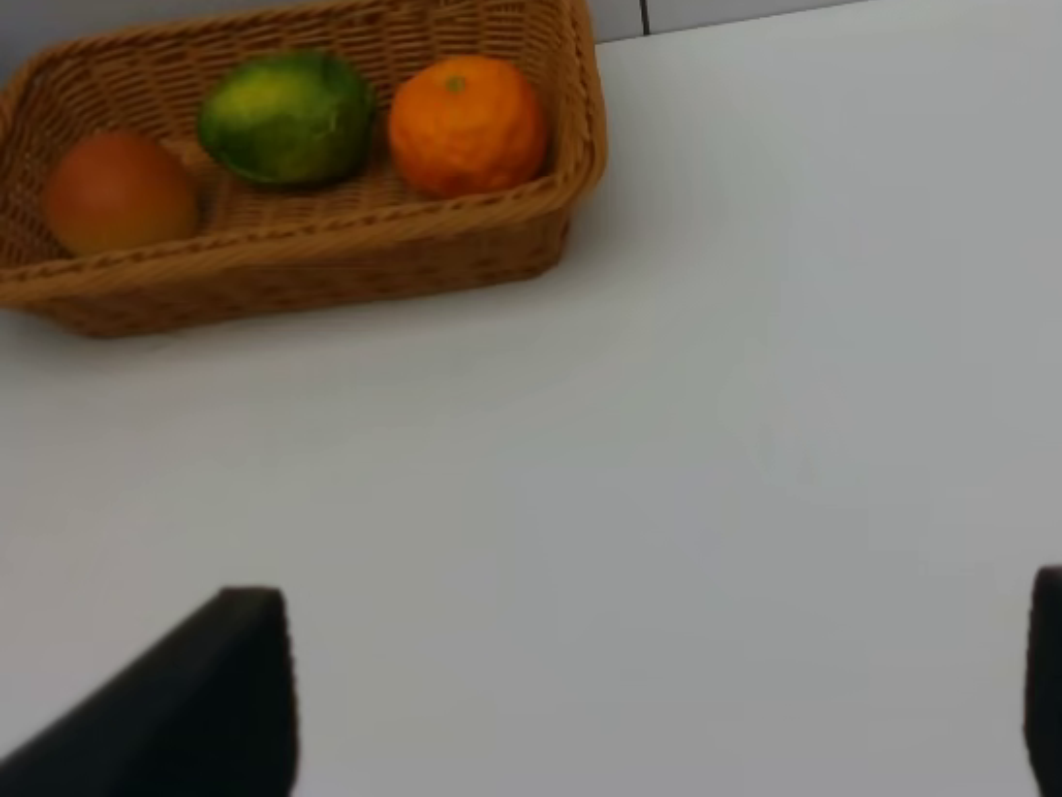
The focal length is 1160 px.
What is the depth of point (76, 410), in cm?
53.6
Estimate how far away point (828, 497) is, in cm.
45.0
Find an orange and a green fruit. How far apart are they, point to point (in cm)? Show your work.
Orange: pixel (466, 127), depth ≈ 56.0 cm
Green fruit: pixel (285, 115), depth ≈ 56.4 cm
Gap across the image ≈ 8.7 cm
Depth gap = 56.4 - 56.0 = 0.4 cm
Total distance = √(gap across the image² + depth gap²) = √(8.7² + 0.4²) = 8.7 cm
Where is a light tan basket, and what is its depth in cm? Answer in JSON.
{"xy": [289, 264], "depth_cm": 51.3}
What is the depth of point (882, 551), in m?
0.431
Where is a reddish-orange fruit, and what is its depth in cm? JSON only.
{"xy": [121, 191], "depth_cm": 54.0}
